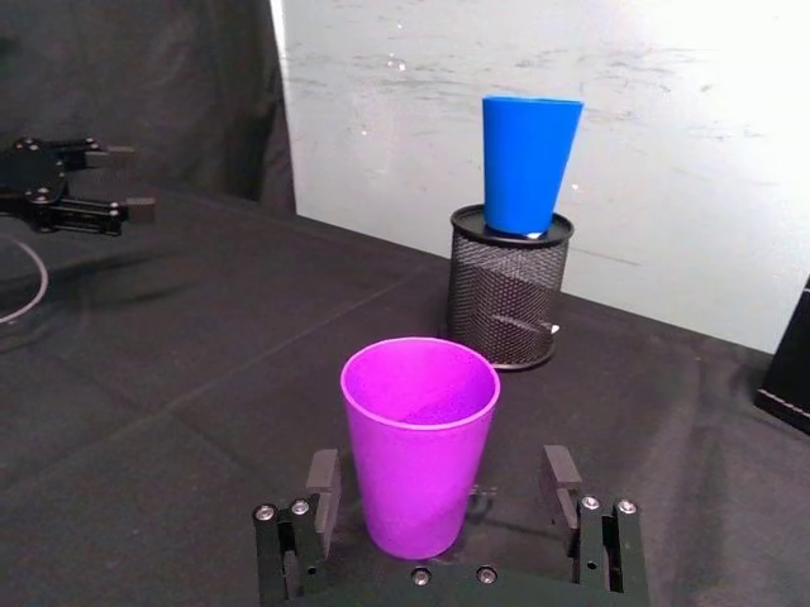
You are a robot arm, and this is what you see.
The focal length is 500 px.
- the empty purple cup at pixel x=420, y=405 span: 9.4 cm
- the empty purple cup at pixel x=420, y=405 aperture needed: 5.2 cm
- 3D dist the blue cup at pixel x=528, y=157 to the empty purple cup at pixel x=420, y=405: 16.5 cm
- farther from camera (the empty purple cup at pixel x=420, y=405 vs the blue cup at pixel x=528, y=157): the blue cup
